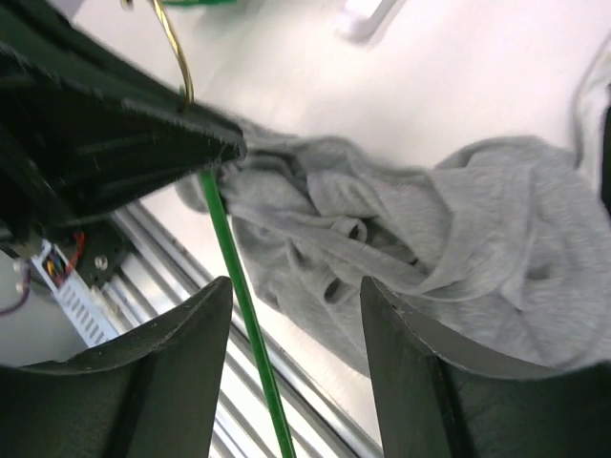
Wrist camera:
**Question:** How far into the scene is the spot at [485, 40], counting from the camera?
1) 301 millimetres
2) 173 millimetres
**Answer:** 1) 301 millimetres

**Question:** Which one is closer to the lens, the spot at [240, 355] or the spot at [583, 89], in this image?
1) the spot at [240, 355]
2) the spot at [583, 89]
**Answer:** 2) the spot at [583, 89]

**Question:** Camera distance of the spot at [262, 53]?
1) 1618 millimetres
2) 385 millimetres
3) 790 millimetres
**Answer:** 2) 385 millimetres

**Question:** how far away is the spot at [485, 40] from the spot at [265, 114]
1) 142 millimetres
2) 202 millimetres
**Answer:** 2) 202 millimetres

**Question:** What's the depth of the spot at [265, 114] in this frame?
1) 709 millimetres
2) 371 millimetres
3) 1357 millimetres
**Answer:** 2) 371 millimetres

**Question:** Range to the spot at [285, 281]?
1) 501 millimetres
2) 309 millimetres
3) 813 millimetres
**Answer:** 2) 309 millimetres

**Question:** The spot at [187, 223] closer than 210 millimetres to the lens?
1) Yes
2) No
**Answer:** 2) No

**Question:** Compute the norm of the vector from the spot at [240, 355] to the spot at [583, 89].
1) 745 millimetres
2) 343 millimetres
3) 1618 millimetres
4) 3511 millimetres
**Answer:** 2) 343 millimetres

